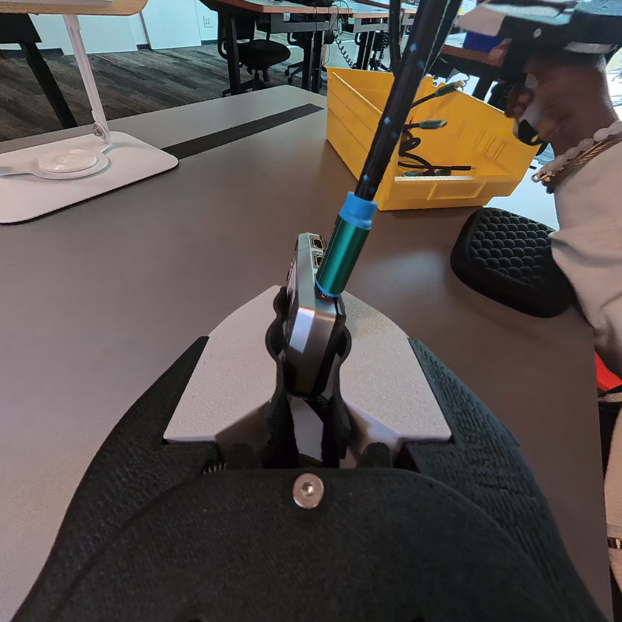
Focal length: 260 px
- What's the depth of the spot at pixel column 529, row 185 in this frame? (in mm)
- around 484 millimeters
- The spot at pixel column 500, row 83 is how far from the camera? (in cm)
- around 152.4 centimeters
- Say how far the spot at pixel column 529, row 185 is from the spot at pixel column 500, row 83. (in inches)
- around 65.5 inches
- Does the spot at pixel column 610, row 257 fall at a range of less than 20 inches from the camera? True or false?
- true
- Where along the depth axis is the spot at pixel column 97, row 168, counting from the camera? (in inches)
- around 13.3 inches
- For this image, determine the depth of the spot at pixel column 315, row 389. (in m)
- around 0.100 meters
